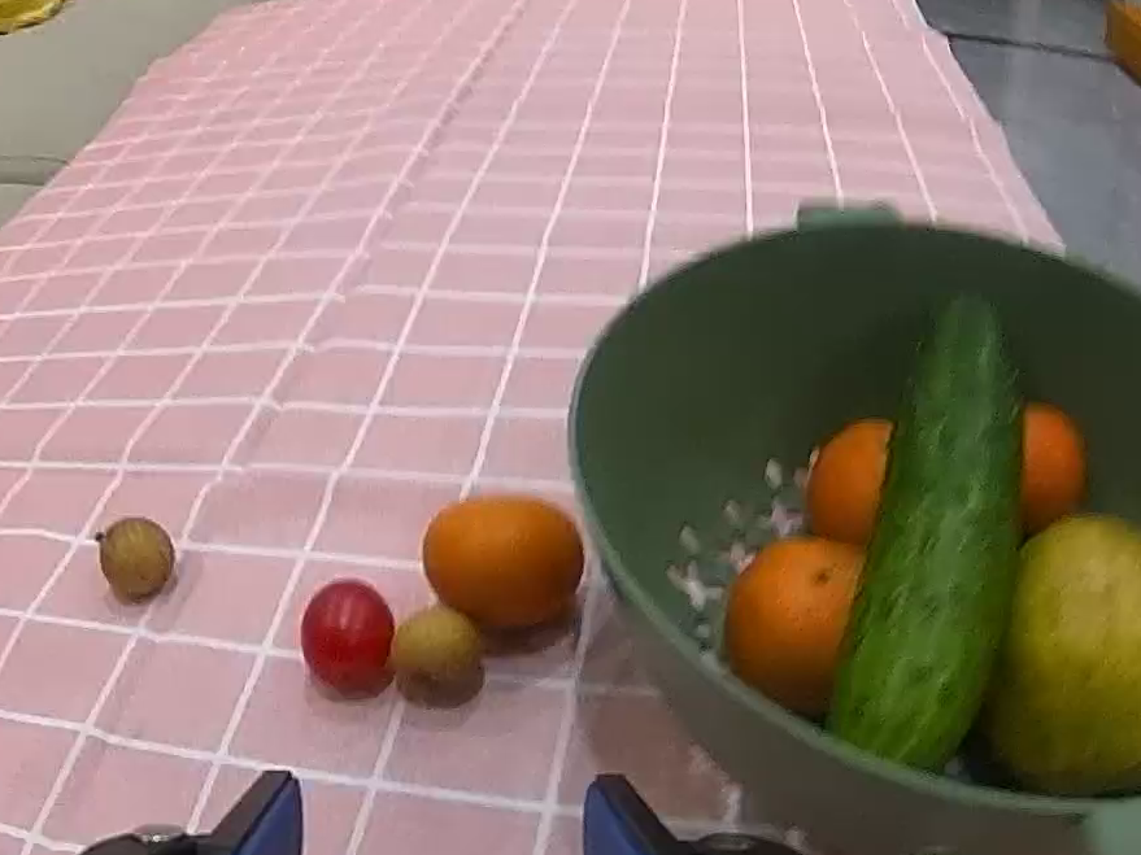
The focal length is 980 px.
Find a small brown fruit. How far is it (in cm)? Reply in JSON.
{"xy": [438, 653], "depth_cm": 25.5}
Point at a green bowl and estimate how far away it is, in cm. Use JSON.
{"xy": [630, 471], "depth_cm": 24.3}
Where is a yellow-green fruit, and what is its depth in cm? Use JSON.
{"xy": [1097, 653], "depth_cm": 17.7}
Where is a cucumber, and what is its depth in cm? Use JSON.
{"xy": [928, 549], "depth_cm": 19.3}
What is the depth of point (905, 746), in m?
0.18
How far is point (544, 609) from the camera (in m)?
0.26
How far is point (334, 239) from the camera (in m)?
0.46
